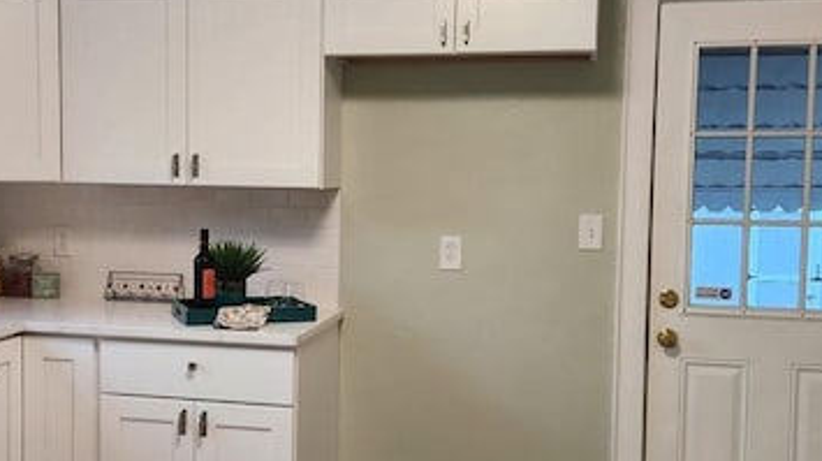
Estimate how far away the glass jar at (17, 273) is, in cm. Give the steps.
Edge pixels: (19, 254), (19, 298)
True span: about 17.3 cm
Span in the image = 298 - 254 = 44 px
Focal length: about 930 px
Distance from the camera = focal length * true span / span in the image = 930 * 17.3 / 44 = 365.7 cm
